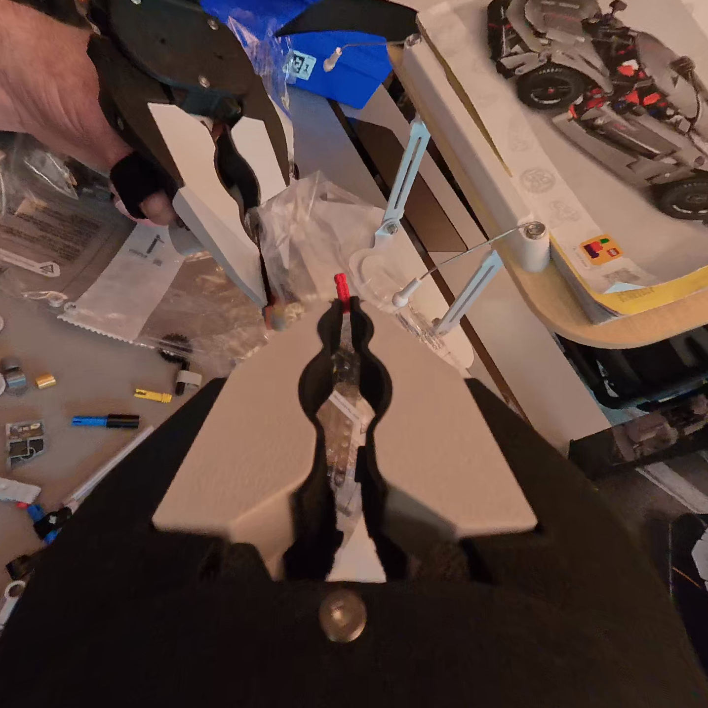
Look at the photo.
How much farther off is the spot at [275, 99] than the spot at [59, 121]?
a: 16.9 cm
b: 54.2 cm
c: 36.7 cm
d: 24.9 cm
a

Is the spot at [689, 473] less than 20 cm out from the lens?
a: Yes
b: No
b

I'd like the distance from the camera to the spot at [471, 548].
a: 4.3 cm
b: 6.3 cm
b

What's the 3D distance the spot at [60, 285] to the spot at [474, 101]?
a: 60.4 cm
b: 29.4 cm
b

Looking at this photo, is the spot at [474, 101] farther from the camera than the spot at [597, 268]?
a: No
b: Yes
b

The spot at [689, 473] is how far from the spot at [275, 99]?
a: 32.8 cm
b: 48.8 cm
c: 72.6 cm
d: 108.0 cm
b

